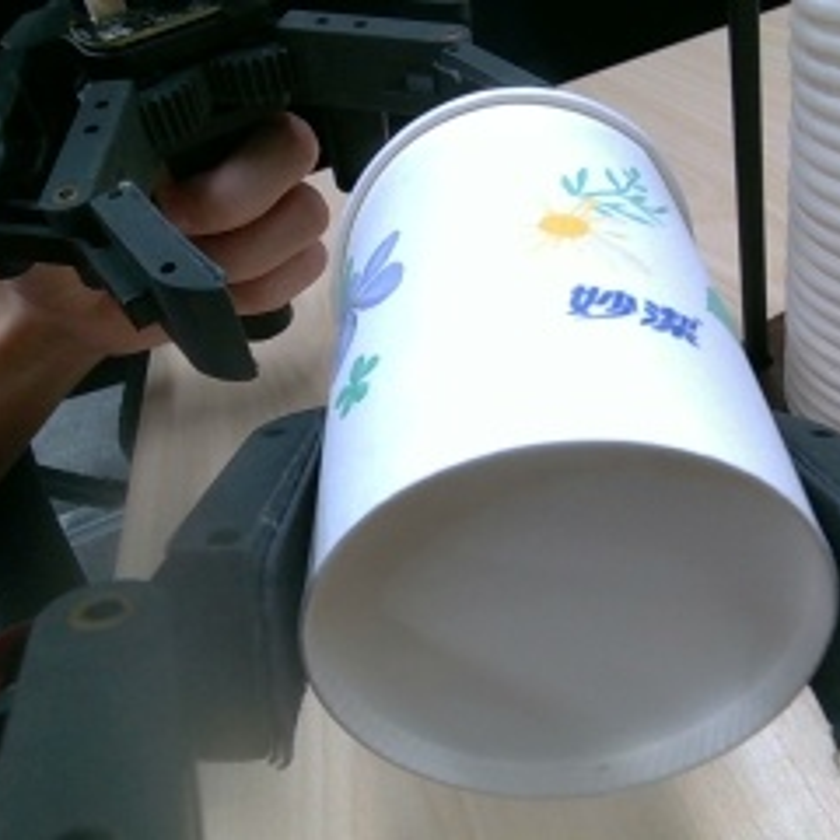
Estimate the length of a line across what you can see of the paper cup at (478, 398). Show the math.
Real size: about 8.5 cm
Edge pixels: (378, 156), (639, 783)
Apparent size = sqrt((639 - 378)^2 + (783 - 156)^2) = 679 px
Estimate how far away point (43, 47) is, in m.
0.176
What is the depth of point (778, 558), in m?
0.062
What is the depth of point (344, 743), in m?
0.171
